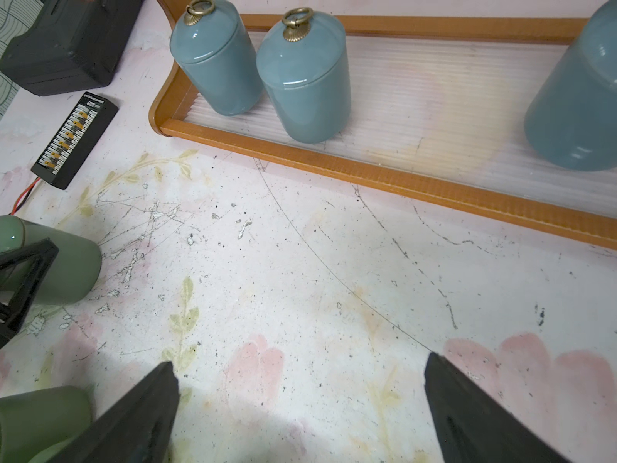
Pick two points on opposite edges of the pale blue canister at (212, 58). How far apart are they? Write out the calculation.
Real size ≈ 7.2 cm
Edge pixels: (184, 71), (250, 41)
Apparent size = √((250 − 184)² + (71 − 41)²) = 72 px
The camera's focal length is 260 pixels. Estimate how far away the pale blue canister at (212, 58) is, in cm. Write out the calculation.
Depth = focal length × real size ÷ apparent size = 260 × 7.2 ÷ 72 = 26.0 cm
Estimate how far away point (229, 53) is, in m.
0.245
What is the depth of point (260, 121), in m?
0.311
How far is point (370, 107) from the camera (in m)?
0.279
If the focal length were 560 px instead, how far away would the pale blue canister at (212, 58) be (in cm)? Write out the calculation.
Depth = focal length × real size ÷ apparent size = 560 × 7.2 ÷ 72 = 56.0 cm
